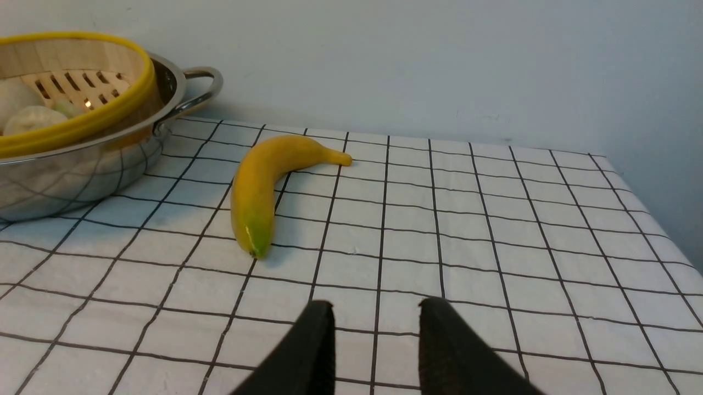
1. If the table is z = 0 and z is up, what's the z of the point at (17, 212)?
Measured up from the table, the point at (17, 212) is at 0.016 metres.
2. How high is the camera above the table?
The lens's height over the table is 0.256 metres.
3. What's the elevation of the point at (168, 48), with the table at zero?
The point at (168, 48) is 0.074 metres above the table.
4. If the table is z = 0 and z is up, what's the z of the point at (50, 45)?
Measured up from the table, the point at (50, 45) is at 0.078 metres.
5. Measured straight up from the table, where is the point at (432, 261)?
Measured up from the table, the point at (432, 261) is at 0.000 metres.
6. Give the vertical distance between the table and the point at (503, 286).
The point at (503, 286) is 0.000 metres above the table.
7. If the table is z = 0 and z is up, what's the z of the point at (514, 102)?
The point at (514, 102) is 0.054 metres above the table.
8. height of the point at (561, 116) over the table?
Measured up from the table, the point at (561, 116) is at 0.043 metres.
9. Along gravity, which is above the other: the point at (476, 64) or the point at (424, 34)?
The one that's higher is the point at (424, 34).
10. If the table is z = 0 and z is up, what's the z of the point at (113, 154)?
Relative to the table, the height of the point at (113, 154) is 0.049 metres.
